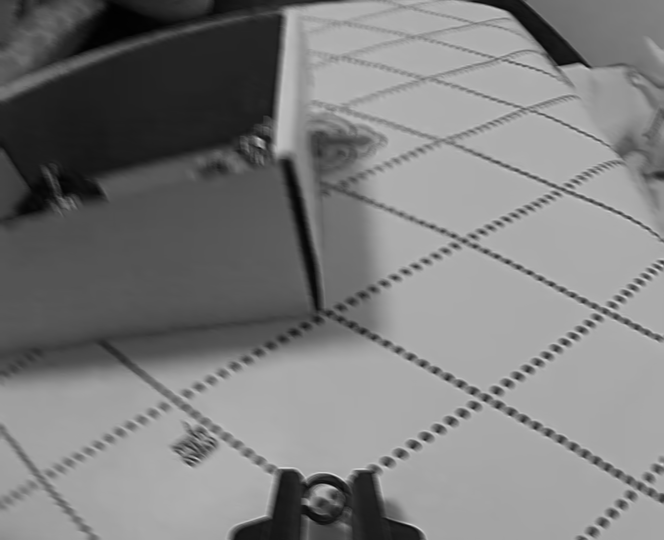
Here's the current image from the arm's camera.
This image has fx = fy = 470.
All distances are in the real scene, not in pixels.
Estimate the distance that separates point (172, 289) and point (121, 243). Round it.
3 cm.
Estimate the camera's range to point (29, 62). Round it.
56 cm.
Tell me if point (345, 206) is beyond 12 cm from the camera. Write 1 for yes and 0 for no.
1
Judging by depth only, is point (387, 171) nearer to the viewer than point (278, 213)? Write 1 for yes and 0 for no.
0
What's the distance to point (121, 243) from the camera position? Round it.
13 cm.
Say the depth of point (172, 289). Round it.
15 cm.
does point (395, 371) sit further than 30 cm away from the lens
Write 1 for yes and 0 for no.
0
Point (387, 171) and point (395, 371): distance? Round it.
10 cm.
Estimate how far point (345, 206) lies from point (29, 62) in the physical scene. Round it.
65 cm.
